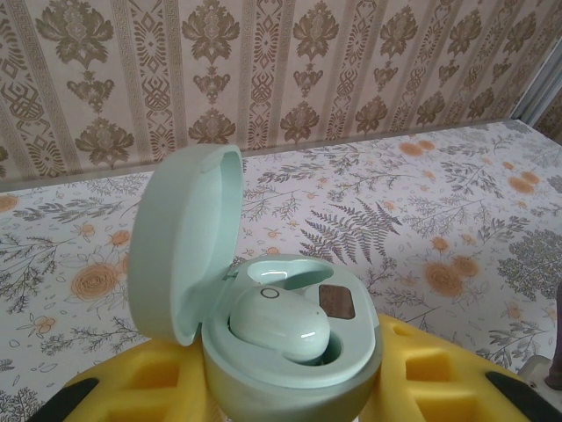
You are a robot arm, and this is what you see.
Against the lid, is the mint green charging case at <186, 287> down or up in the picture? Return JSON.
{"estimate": "down"}

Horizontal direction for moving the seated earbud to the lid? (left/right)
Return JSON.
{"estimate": "left"}

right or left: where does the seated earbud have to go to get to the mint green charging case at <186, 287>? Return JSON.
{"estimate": "left"}

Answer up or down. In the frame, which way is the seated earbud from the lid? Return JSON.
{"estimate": "down"}

